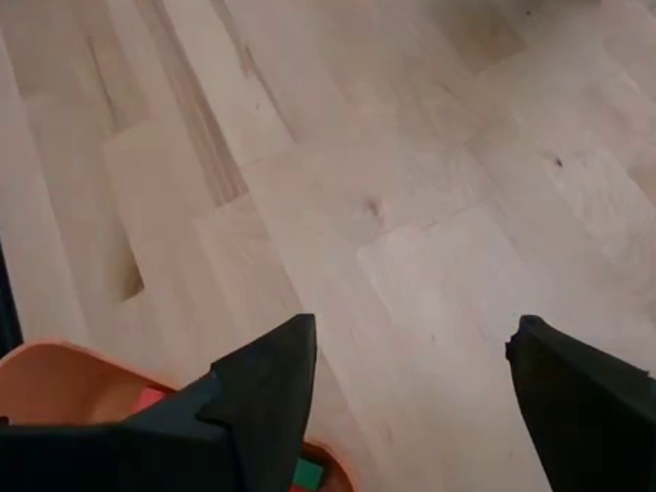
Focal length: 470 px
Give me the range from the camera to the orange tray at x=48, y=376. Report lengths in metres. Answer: The depth is 0.272 m.
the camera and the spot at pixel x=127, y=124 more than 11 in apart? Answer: Yep.
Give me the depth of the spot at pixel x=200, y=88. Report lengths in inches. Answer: About 15.2 in.
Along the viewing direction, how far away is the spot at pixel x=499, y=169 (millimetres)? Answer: I'd estimate 313 mm.
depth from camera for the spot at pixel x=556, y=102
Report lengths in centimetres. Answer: That's 32.0 cm.
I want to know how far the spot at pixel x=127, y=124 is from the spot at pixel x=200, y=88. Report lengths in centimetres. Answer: It comes to 6.5 cm.
